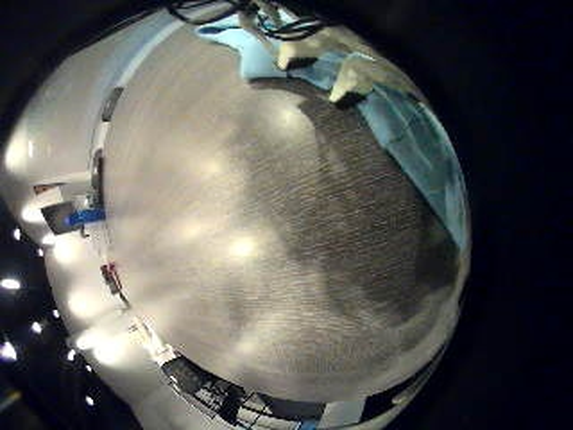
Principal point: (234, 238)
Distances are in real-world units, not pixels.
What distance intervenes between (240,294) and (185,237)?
0.08 meters

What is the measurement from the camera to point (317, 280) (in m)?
0.07

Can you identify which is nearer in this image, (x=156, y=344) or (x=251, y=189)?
(x=251, y=189)

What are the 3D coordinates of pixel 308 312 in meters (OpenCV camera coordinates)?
(0.052, 0.051, 0.078)

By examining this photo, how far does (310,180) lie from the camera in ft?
0.21

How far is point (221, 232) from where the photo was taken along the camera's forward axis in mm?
106

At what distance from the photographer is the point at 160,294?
0.23 meters

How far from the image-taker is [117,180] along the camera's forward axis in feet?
0.93

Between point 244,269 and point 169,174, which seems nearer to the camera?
point 244,269

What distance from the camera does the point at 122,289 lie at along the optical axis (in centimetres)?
73.0

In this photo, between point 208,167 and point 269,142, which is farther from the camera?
point 208,167

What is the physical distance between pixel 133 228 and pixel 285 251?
11.39 inches

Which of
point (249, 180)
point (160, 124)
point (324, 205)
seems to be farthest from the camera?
point (160, 124)

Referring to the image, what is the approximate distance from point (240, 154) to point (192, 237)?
8.5 cm

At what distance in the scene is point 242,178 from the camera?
0.279ft

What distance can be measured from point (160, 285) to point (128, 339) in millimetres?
4646

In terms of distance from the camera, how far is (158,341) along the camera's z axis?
5.266 feet

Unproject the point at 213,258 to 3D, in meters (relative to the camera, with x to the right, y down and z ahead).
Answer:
(-0.017, 0.018, 0.117)

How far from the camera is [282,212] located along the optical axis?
7.6 centimetres

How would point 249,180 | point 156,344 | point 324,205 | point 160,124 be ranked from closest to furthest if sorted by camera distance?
point 324,205
point 249,180
point 160,124
point 156,344

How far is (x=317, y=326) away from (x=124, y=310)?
205.76 inches

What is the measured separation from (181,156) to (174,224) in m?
0.07

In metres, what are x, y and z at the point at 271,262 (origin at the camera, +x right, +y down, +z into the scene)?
(0.025, 0.016, 0.087)
